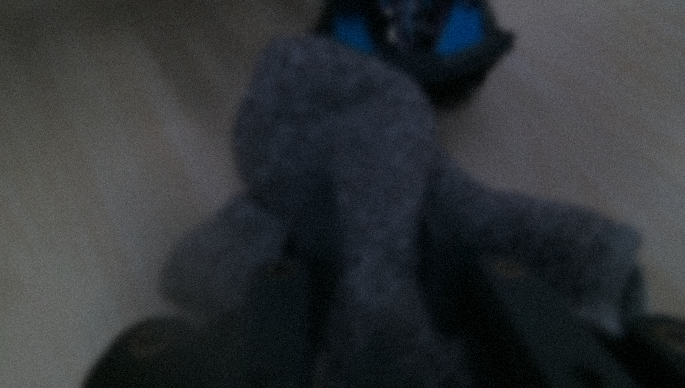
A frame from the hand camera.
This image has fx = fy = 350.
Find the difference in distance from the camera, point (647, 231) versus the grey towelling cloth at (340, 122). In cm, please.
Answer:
Roughly 2.6 centimetres
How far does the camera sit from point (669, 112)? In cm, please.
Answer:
Roughly 14.0 centimetres
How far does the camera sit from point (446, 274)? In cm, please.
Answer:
Roughly 7.1 centimetres
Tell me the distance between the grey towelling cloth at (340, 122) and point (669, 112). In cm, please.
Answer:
Roughly 14.0 centimetres
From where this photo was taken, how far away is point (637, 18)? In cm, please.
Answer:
Roughly 16.3 centimetres
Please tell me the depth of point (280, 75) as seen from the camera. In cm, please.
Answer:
Roughly 9.4 centimetres
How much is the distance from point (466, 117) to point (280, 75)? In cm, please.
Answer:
Roughly 8.2 centimetres
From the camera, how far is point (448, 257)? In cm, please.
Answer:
Roughly 7.1 centimetres
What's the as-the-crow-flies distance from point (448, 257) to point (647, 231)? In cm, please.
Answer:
Roughly 9.5 centimetres
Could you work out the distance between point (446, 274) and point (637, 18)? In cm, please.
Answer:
Roughly 17.8 centimetres
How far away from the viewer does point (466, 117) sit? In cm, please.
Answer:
Roughly 14.2 centimetres
